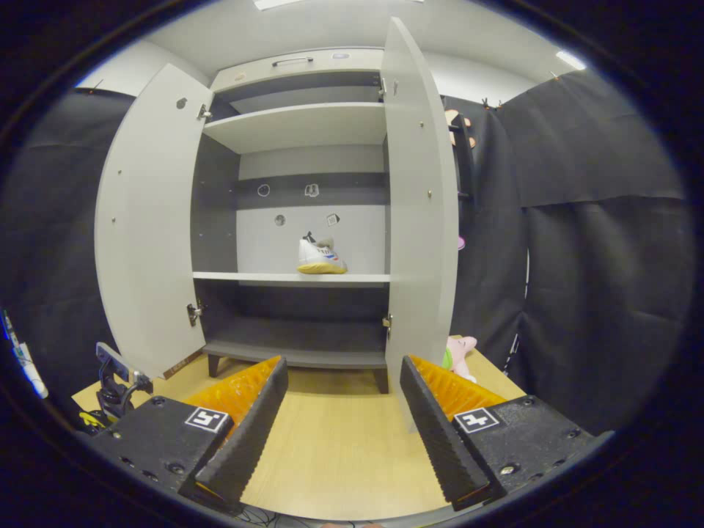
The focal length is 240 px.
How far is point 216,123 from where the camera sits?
43.1cm

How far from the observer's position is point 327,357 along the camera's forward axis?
46.2 cm

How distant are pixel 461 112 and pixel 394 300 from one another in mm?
1265

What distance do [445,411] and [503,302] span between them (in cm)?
109.2

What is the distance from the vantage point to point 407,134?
287mm

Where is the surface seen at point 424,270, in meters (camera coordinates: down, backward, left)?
(0.008, -0.252, -0.081)

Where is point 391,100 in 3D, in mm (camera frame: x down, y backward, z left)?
(-371, -355, -83)

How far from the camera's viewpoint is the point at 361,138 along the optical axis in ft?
2.06

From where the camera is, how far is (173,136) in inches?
12.79

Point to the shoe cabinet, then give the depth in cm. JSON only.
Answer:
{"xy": [300, 220], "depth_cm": 72.5}

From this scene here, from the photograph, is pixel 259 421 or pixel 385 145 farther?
pixel 385 145

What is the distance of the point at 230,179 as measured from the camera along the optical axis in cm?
64.2

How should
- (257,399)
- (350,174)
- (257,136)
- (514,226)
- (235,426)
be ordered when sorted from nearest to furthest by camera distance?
(235,426)
(257,399)
(257,136)
(350,174)
(514,226)

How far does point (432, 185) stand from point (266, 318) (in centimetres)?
64.3

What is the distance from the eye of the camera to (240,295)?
71.8 cm

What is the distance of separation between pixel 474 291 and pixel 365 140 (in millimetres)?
833

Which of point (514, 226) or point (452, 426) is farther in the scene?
point (514, 226)

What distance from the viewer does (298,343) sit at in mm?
522

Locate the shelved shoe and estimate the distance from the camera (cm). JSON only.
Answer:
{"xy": [320, 259], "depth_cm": 47.1}
